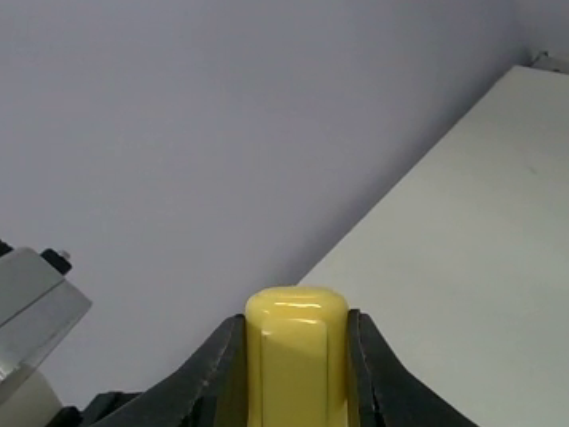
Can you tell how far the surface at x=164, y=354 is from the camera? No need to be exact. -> 64 centimetres
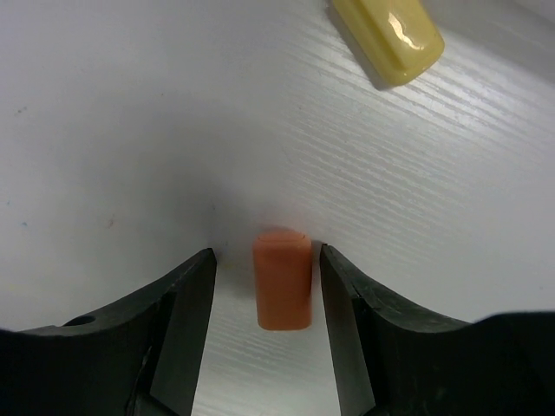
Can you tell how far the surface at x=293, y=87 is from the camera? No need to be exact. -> 13 centimetres
